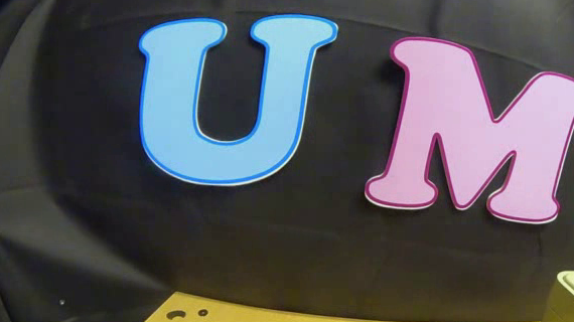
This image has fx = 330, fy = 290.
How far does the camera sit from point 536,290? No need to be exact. around 0.45m
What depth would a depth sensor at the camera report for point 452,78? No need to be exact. around 0.43m
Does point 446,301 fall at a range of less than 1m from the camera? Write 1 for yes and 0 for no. 1
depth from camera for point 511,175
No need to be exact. around 0.43m
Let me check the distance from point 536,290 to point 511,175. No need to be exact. around 0.30m
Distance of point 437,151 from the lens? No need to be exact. around 0.45m
